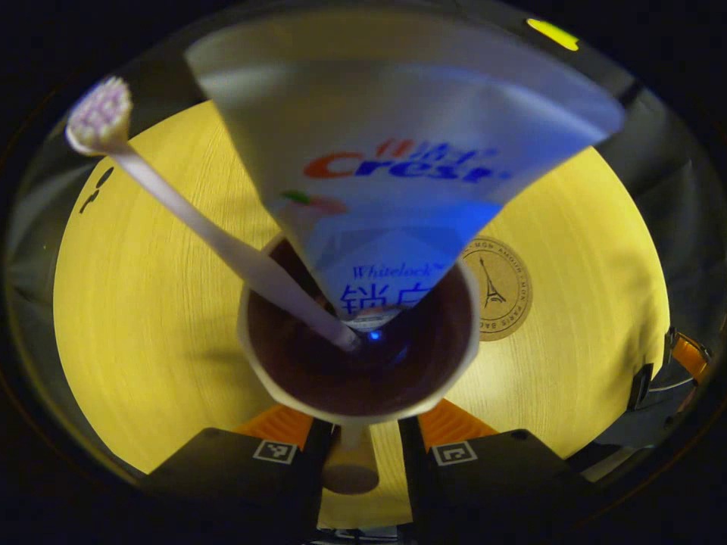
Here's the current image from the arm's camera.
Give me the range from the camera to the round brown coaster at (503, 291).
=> Depth: 17.1 cm.
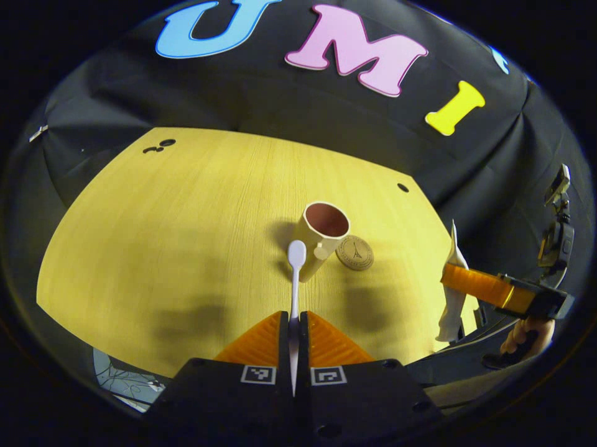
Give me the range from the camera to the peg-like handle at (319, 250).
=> Depth: 25.3 cm.
